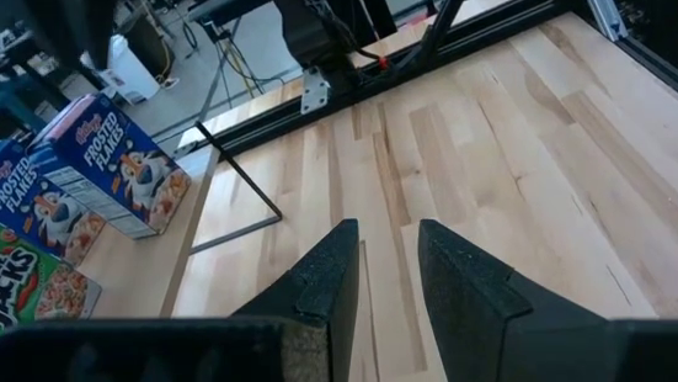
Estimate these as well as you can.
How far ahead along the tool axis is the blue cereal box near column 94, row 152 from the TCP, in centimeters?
That'd be 21.8 centimeters.
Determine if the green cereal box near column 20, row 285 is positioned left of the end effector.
Yep
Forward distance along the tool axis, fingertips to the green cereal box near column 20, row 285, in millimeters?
The green cereal box near column 20, row 285 is 150 millimeters ahead.
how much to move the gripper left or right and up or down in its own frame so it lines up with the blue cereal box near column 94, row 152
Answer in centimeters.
Move 22.8 centimeters left and 4.6 centimeters down.
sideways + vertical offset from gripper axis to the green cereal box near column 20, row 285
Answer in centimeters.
Move 26.0 centimeters left and 12.9 centimeters down.
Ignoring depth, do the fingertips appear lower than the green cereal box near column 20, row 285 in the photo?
Nope.
